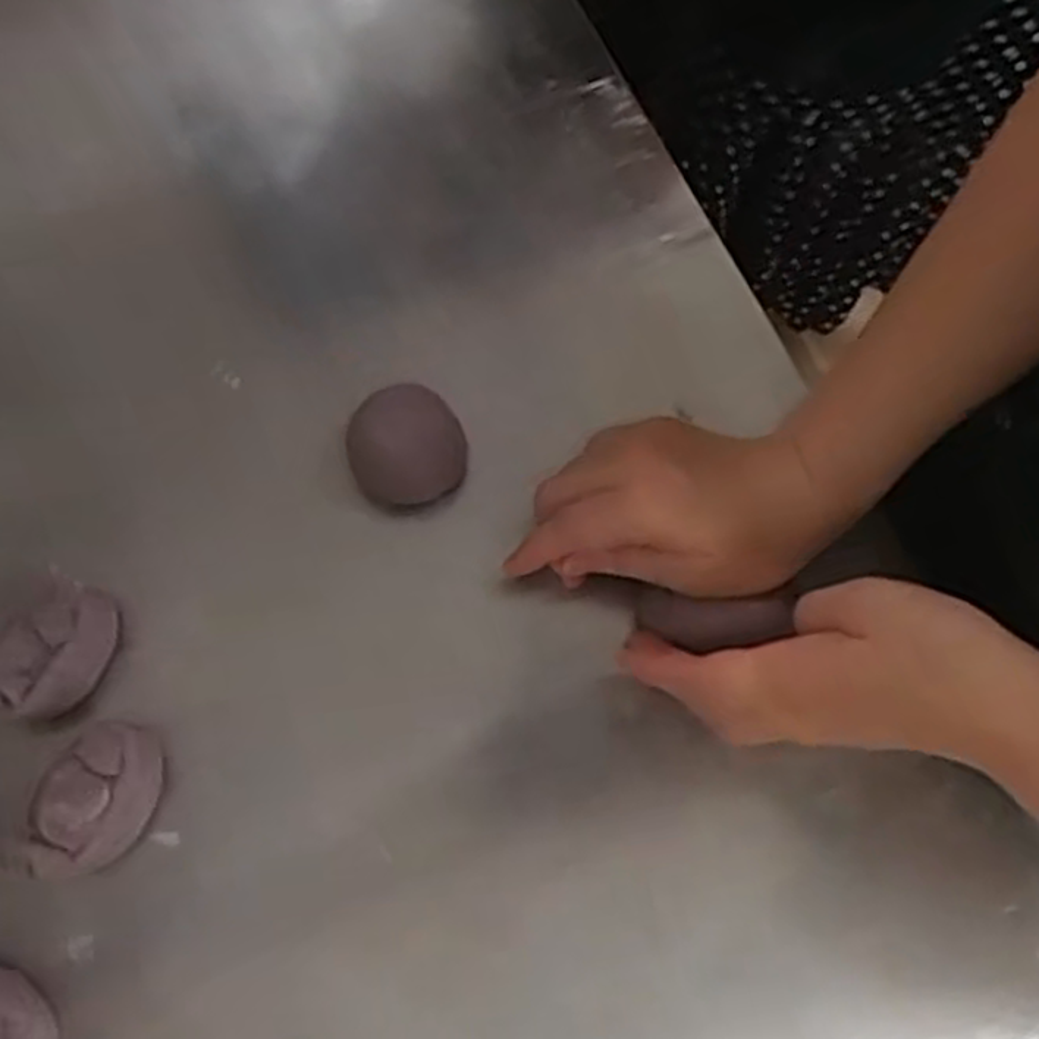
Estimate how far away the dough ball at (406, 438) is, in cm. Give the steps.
Edges: (406, 382), (406, 509)
Physical size ≈ 5.6 cm
Size in the image = 509 − 382 = 127 px
Focal length ≈ 1070 px
Distance from the camera = focal length × physical size / size in the image = 1070 × 5.6 / 127 = 47.2 cm
